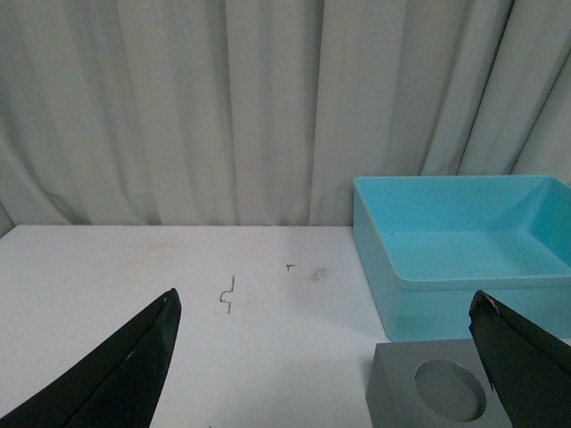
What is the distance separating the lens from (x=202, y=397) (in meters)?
0.343

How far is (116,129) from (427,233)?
1.659 ft

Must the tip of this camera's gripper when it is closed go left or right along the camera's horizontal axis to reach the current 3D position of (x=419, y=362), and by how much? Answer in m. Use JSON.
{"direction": "right", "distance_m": 0.098}

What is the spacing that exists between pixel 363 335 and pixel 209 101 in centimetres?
35.7

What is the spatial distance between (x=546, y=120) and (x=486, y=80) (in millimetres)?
114

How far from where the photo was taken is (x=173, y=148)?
50.8 centimetres

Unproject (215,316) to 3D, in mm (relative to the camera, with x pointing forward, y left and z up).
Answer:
(433, 85, -118)

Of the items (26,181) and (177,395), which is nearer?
(177,395)

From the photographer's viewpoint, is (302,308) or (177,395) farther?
(302,308)

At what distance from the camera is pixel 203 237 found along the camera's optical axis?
22.66 inches

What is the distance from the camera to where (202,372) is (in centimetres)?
36.7

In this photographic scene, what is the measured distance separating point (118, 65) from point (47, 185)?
0.808 ft

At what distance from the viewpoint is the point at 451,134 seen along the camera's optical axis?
50.8 cm

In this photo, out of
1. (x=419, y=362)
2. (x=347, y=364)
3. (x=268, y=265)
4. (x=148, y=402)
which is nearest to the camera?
(x=148, y=402)

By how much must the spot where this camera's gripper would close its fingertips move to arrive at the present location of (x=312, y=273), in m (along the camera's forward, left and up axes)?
(0.399, -0.030, -0.055)

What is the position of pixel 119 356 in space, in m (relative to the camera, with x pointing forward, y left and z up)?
(0.072, 0.034, -0.028)

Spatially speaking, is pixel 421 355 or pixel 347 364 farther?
pixel 347 364

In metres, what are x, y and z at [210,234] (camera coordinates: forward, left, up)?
(0.586, 0.123, -0.025)

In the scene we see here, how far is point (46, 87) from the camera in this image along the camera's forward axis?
459 millimetres

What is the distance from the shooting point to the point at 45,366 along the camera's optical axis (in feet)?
1.221

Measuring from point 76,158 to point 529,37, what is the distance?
626 millimetres

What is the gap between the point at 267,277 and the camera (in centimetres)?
49.4

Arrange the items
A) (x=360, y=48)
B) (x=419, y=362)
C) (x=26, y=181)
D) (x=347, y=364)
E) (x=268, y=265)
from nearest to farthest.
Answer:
1. (x=419, y=362)
2. (x=347, y=364)
3. (x=360, y=48)
4. (x=268, y=265)
5. (x=26, y=181)

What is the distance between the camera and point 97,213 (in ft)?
1.932

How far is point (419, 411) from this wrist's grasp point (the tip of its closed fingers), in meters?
0.203

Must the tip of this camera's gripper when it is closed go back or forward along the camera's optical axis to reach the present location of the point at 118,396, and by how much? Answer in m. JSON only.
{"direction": "back", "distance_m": 0.031}

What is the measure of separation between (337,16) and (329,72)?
63 millimetres
